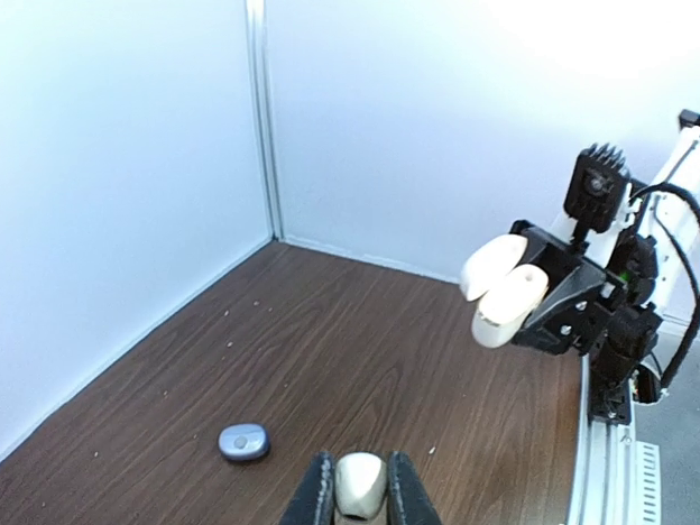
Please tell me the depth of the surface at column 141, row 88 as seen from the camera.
21.0 inches from the camera.
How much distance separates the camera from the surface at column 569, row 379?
Roughly 19.1 inches.
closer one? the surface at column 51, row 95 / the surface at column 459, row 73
The nearer one is the surface at column 51, row 95.
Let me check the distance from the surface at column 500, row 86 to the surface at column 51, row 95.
Close to 28.1 inches.
